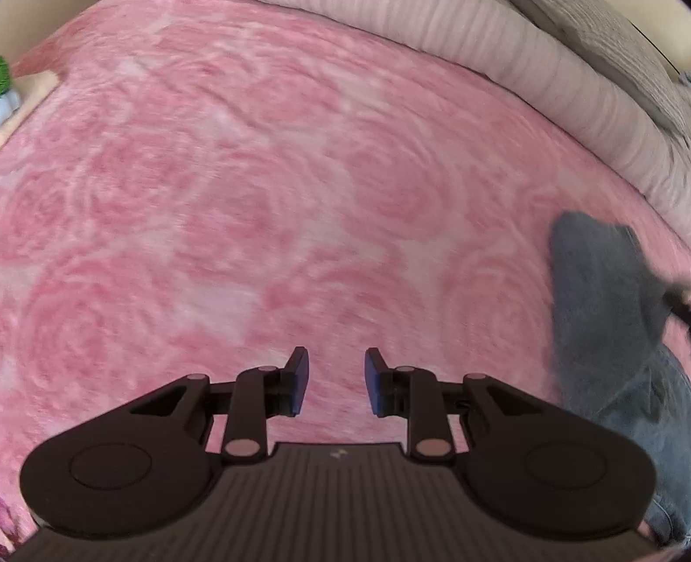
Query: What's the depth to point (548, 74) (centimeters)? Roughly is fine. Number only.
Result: 29
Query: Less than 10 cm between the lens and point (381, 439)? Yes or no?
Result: No.
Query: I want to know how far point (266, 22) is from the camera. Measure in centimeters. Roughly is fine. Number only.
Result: 31
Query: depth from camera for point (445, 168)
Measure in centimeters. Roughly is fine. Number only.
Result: 26
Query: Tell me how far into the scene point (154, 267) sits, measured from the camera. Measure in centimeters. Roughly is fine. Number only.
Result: 18
